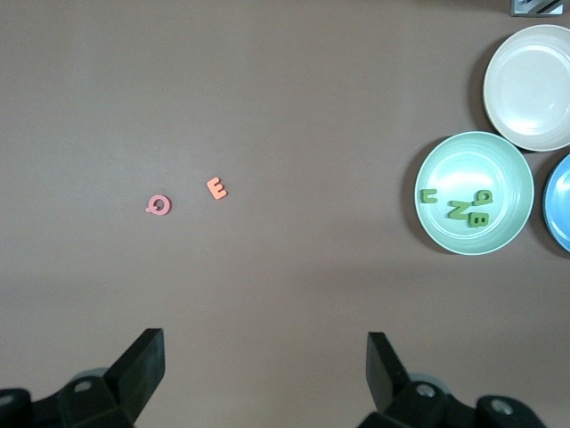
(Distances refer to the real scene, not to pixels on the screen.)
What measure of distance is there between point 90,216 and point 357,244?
436mm

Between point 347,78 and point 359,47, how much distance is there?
0.171 ft

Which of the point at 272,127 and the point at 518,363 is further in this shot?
the point at 518,363

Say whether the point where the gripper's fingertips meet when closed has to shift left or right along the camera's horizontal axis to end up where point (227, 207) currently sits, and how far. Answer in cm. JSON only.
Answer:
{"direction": "left", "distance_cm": 8.7}

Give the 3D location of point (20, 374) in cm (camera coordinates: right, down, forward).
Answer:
(-43.6, 25.6, 55.9)

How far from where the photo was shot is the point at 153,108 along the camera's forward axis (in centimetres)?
54.4

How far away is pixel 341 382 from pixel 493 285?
0.311 meters

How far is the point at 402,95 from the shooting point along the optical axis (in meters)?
0.563

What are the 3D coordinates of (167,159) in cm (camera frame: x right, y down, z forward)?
(-19.1, -9.3, 55.0)

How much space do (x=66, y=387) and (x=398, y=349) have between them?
576 mm

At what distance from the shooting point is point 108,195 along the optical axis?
549mm

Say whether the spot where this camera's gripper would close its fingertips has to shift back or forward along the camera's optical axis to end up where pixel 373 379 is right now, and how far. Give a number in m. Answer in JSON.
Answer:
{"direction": "back", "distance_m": 0.027}

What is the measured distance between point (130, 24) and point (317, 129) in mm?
335

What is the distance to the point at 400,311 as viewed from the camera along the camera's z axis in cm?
58.5

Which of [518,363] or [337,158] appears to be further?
[518,363]

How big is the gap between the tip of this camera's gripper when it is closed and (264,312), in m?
0.421

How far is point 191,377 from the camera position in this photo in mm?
574

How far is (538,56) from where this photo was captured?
1.850 ft

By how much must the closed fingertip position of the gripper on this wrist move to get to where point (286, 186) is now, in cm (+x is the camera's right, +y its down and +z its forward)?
(0.8, -11.2, 39.8)

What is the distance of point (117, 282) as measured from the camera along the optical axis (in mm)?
558

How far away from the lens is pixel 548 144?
56.0 cm

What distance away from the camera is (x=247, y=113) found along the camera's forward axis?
21.72 inches

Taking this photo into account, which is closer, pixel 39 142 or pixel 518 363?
pixel 39 142

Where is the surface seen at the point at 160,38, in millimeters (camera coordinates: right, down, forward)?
(-199, -281, 538)

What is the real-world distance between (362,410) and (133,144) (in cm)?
58.8
